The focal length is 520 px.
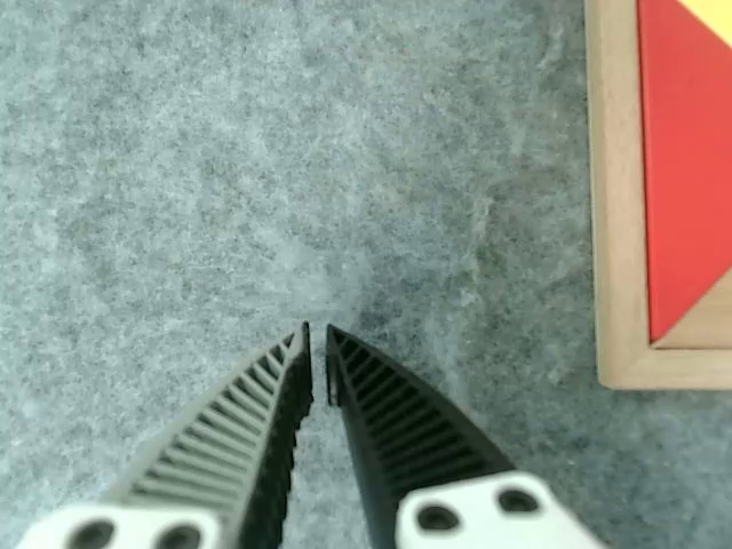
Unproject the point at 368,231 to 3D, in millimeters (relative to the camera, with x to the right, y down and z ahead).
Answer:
(1, -13, 146)

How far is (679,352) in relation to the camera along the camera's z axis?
13.0cm

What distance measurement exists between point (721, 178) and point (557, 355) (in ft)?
0.20

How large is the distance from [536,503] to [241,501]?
0.04 m

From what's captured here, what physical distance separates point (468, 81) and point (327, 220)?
0.184ft

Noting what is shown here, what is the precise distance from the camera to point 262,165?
0.490ft

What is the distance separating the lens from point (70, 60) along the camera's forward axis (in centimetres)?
15.6

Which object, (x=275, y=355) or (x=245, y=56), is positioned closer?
(x=275, y=355)

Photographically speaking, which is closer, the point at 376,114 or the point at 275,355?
the point at 275,355

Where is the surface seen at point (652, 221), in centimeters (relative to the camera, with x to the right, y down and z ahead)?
(7.4, -1.4, 13.2)

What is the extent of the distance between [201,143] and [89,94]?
0.04 m

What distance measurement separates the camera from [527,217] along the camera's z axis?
144mm

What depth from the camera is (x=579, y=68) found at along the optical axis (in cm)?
14.4

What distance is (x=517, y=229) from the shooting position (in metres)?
0.14

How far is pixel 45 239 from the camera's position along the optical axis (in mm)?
153

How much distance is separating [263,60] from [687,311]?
0.13m

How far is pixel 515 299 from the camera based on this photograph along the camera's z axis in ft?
0.47

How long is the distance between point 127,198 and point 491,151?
0.348 ft

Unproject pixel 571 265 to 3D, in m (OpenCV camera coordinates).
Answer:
(0.057, -0.003, 0.142)

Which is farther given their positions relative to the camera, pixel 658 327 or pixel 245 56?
pixel 245 56

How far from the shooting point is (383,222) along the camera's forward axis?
0.480ft
